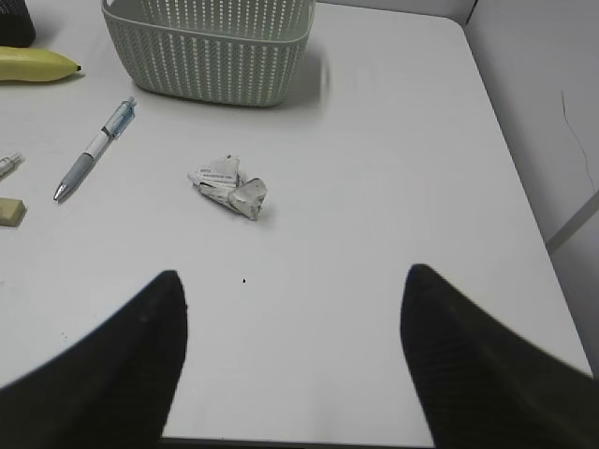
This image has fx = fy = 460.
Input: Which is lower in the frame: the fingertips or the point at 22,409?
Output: In the frame, the point at 22,409 appears lower than the fingertips.
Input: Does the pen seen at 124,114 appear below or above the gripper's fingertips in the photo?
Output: The pen seen at 124,114 appears above the gripper's fingertips in the photo.
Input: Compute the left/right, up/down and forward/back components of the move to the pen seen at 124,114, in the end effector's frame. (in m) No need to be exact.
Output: The gripper should go 0.17 m to the left, 0.04 m down and 0.37 m forward.
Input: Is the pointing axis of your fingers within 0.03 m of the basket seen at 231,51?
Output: no
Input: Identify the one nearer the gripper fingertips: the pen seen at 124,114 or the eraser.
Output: The eraser, it's closer.
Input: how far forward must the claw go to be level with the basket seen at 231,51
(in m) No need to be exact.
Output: Close to 0.37 m.
